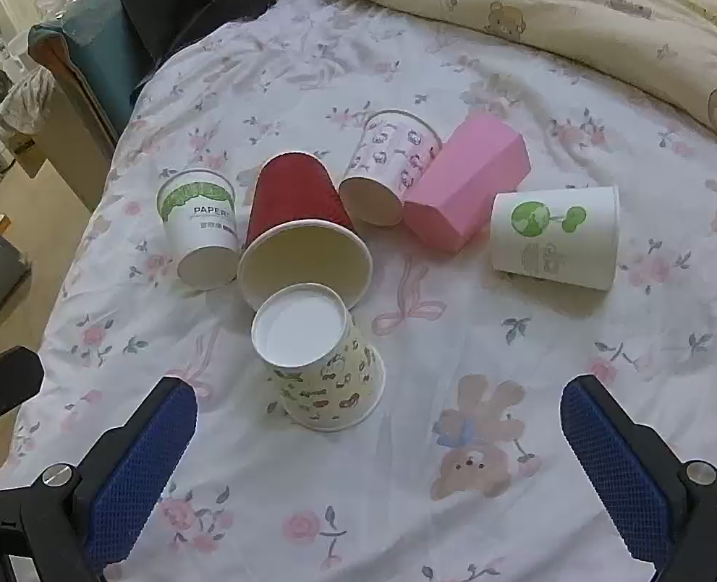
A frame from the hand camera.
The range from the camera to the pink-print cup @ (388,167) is 306 millimetres.
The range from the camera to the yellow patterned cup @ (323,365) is 222 millimetres.
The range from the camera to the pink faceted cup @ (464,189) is 288 millimetres.
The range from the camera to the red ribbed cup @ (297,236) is 262 millimetres.
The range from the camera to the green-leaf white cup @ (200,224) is 320 millimetres.
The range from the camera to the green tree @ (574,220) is 238 millimetres.
